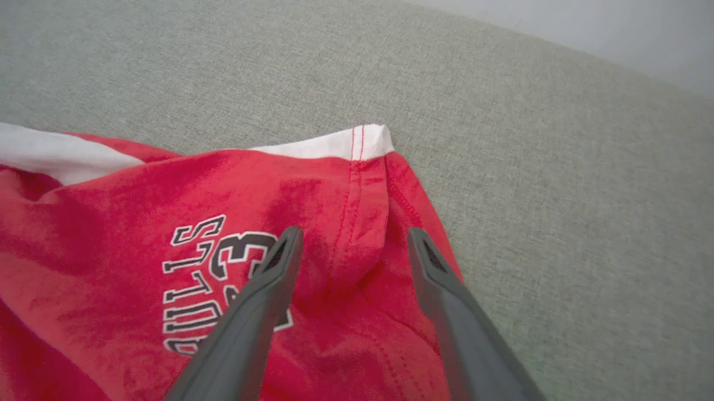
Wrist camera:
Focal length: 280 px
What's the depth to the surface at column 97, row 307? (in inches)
Looks like 4.1in.

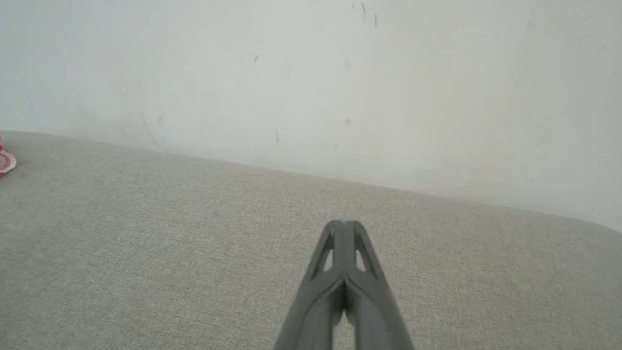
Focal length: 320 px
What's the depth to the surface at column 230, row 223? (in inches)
Looks like 13.4in.

